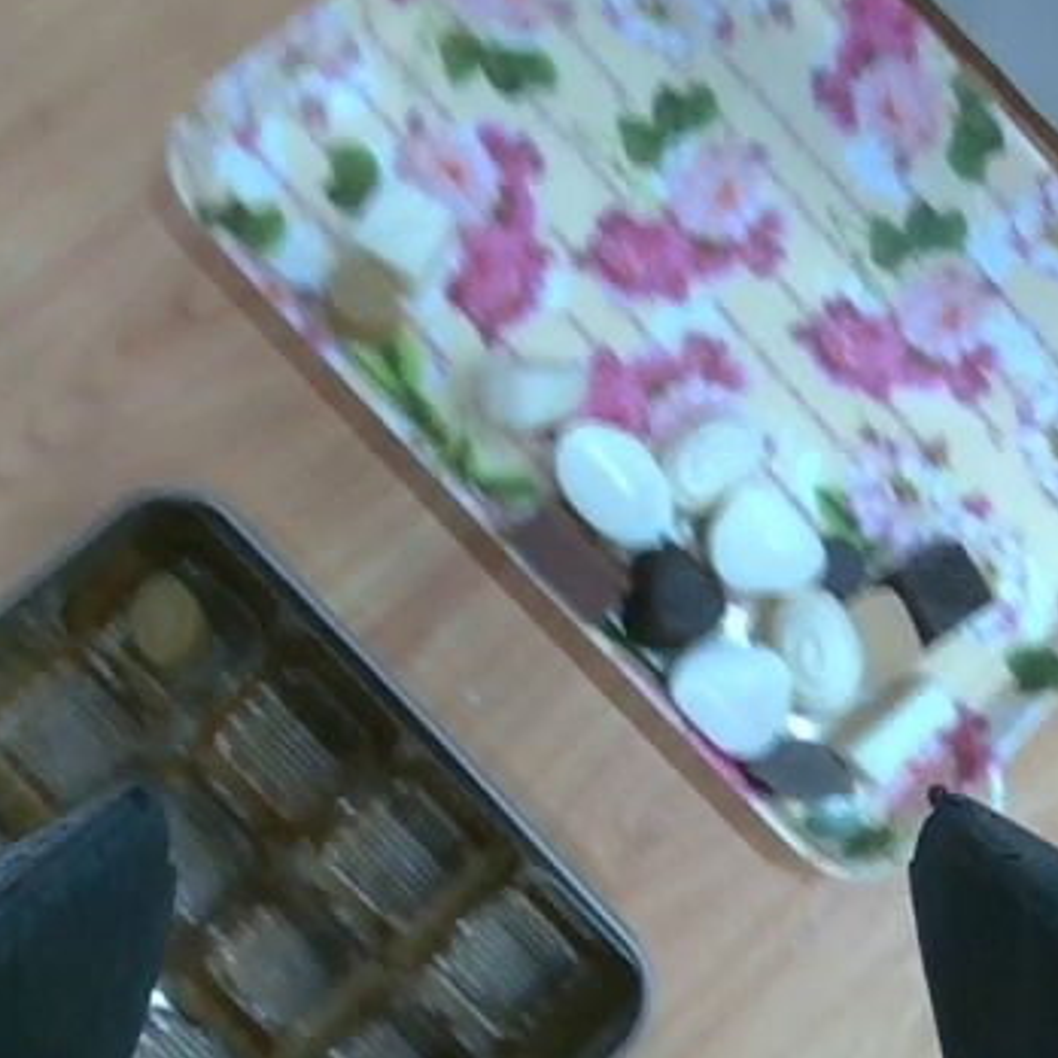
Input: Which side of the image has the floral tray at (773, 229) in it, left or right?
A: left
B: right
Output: B
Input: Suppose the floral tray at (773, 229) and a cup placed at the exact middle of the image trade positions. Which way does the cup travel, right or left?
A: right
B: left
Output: A
